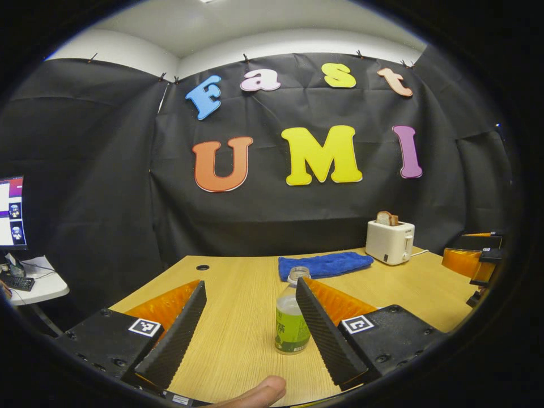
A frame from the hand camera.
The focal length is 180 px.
Checking the point at (x=187, y=220) against the table near (x=238, y=317), the one with less depth is the table near (x=238, y=317).
The point at (x=318, y=118) is at a depth of 701 mm.
As the crow flies, the point at (x=330, y=277) to the table near (x=238, y=317) is 321 mm.
Out of the point at (x=118, y=132) and the point at (x=233, y=72), closest to the camera is the point at (x=118, y=132).
The estimated depth of the point at (x=330, y=277) from the camera is 506 mm.
The picture puts the point at (x=149, y=133) at a depth of 691 mm.
Looking through the camera, the point at (x=305, y=146) is about 711 mm away.
The point at (x=187, y=220) and the point at (x=318, y=118) sit about 788 mm from each other.
